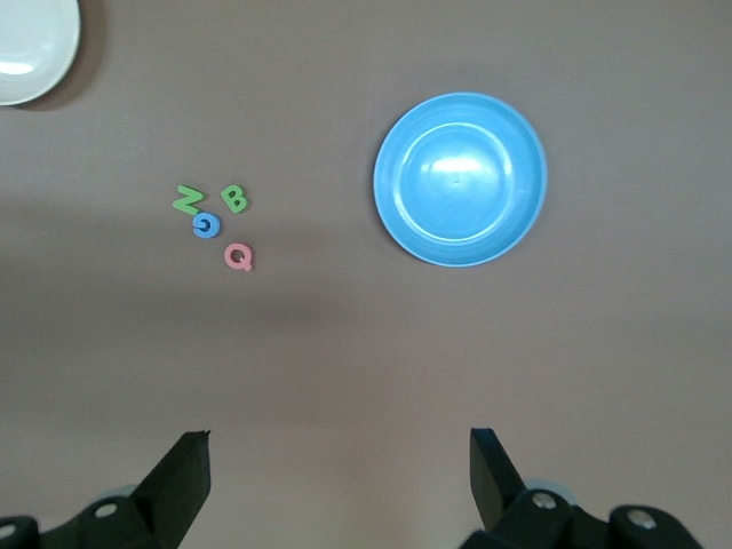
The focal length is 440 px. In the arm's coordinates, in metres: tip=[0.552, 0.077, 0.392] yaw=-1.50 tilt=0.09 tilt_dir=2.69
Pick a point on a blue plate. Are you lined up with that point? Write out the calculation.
Blue plate: pixel (461, 165)
Going straight down, the gripper lands at: (370, 263)
Error right in the picture ≈ 0.109 m
Error up in the picture ≈ 0.118 m
Picture right, in the arm's axes = (cos(yaw), sin(yaw)) = (cos(-1.50), sin(-1.50)) = (0.071, -0.997)
Picture up, in the arm's axes = (-sin(yaw), cos(yaw)) = (0.997, 0.071)
Move = error right × picture right + error up × picture up = 0.109 × (0.071, -0.997) + 0.118 × (0.997, 0.071) = (0.125, -0.100) m
Target = tip + move = (0.552, 0.077) + (0.125, -0.100) = (0.677, -0.023) m
Length of the move = √(0.125² + (-0.100)²) = 0.160 m
Lined up (within 0.02 m)? 0.160 ≥ 0.02, so no
